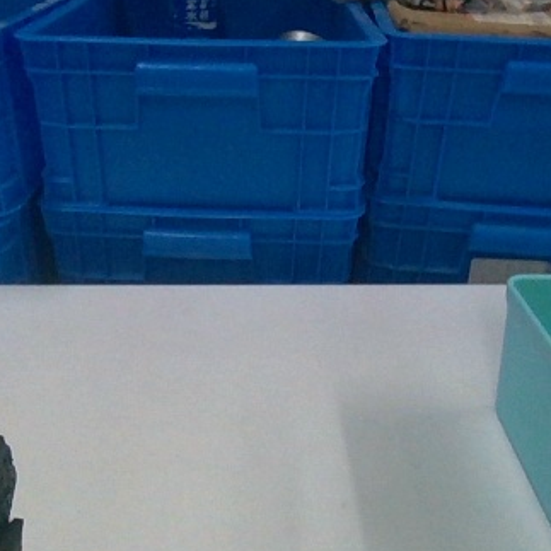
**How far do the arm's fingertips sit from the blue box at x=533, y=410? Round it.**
About 14 in.

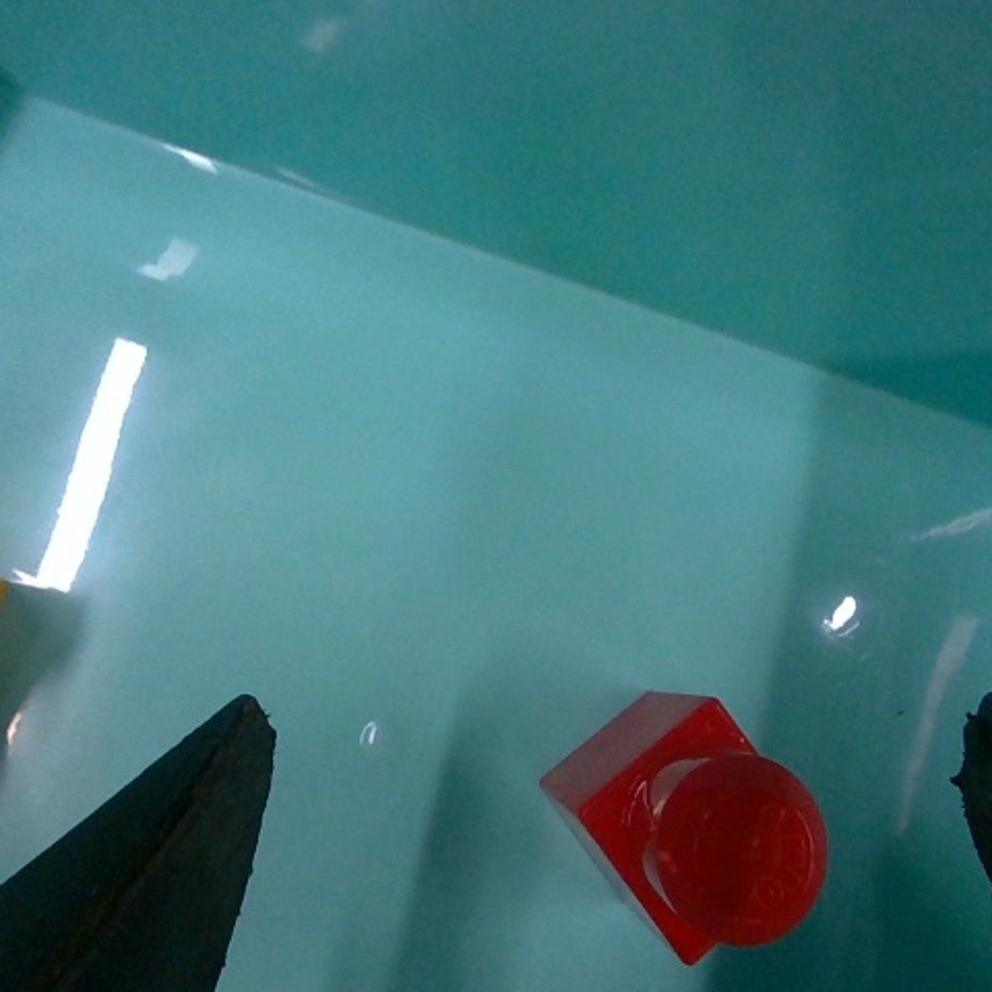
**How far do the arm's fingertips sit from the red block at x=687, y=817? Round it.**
About 1 in.

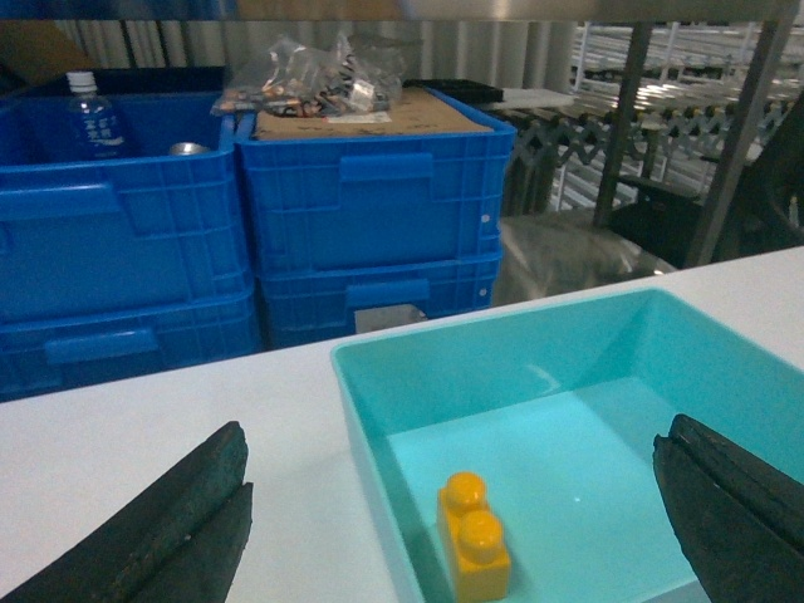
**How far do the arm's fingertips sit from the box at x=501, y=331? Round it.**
About 13 in.

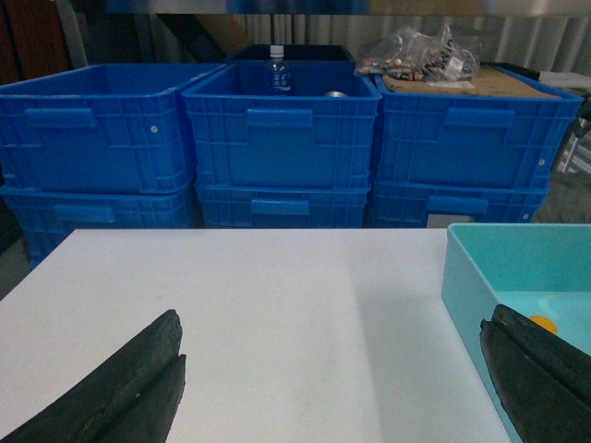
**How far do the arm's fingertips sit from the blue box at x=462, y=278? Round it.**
About 14 in.

